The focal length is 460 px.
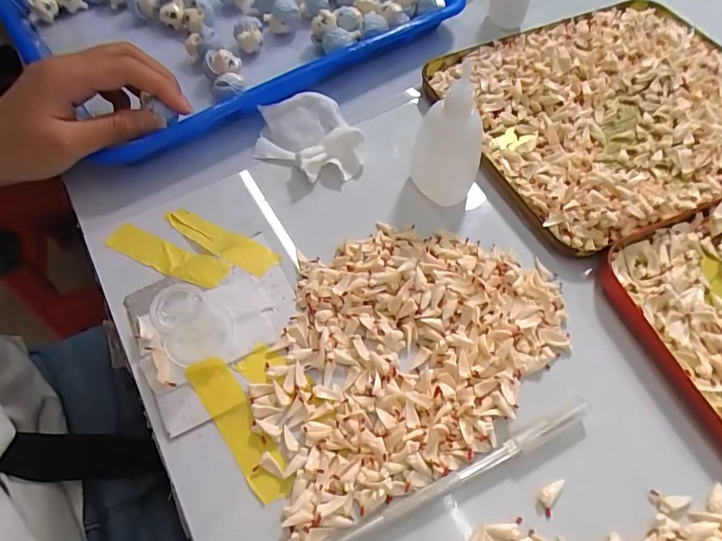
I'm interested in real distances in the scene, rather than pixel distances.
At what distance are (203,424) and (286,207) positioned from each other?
0.492ft

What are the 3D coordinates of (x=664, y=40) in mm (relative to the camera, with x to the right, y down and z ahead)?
(249, -189, 377)

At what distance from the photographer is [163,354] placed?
0.248 m

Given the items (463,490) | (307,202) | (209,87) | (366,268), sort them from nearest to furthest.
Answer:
1. (463,490)
2. (366,268)
3. (307,202)
4. (209,87)

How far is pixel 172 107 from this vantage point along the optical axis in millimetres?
308

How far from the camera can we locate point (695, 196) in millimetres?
304

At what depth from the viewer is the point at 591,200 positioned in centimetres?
28.9

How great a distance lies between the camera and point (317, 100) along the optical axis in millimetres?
340

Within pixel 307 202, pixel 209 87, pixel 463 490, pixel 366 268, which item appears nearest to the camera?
pixel 463 490

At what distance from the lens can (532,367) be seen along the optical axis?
25.1cm

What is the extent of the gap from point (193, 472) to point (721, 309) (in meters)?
0.306

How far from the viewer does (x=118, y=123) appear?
0.968 feet

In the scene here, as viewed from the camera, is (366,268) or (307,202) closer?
(366,268)

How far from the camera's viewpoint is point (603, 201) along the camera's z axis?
0.289m

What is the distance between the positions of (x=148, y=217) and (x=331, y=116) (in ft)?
0.483

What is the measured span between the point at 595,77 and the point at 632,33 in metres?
0.063

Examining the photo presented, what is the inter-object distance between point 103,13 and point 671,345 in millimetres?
505

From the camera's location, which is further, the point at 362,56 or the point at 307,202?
the point at 362,56

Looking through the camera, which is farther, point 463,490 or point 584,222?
point 584,222

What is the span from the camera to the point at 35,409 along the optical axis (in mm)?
359

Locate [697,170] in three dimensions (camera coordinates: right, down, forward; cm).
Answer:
(23.3, -6.9, 31.6)

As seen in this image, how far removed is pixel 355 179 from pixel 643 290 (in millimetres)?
196

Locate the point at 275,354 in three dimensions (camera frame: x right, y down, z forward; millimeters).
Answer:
(-47, 46, 253)
